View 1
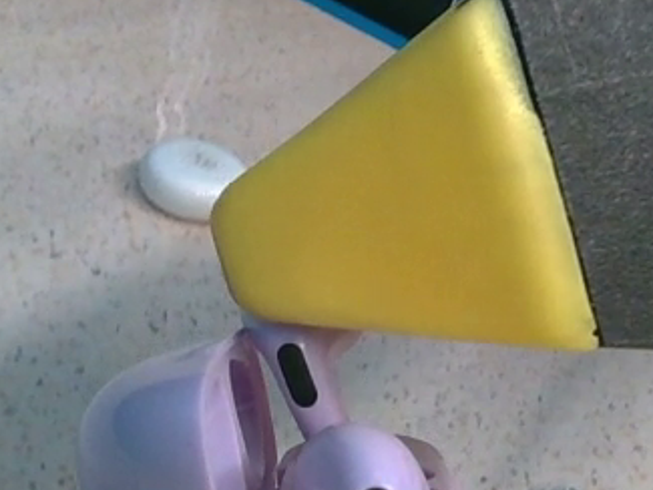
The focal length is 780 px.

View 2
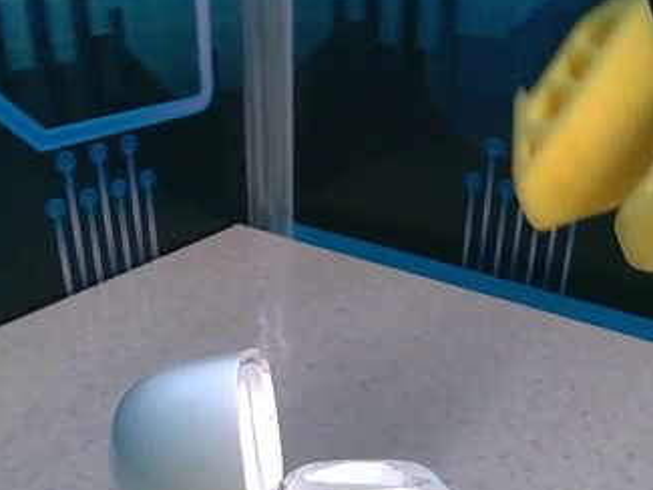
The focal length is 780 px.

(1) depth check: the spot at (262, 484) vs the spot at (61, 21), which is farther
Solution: the spot at (61, 21)
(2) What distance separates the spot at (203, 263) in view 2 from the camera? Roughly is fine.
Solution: 82 cm
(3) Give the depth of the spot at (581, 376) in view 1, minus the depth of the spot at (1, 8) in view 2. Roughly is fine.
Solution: -31 cm
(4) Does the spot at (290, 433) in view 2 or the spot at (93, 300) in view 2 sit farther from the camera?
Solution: the spot at (93, 300) in view 2
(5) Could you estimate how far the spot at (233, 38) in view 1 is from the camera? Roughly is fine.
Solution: 55 cm
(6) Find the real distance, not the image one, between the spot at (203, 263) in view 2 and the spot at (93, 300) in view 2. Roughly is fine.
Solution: 12 cm
